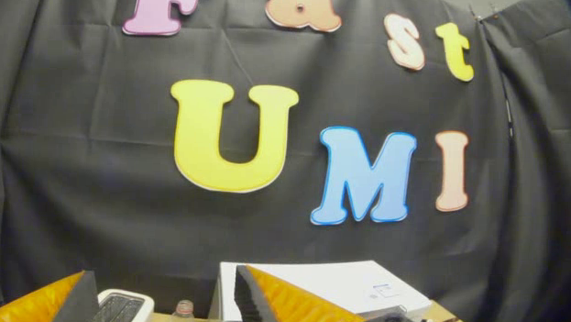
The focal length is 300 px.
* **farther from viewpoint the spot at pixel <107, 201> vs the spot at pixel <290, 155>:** The spot at pixel <290, 155>
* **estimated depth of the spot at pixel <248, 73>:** 0.826 m
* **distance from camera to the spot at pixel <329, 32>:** 0.914 m
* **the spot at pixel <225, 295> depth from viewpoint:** 0.508 m
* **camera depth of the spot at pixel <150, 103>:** 0.722 m
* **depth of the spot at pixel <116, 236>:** 0.651 m
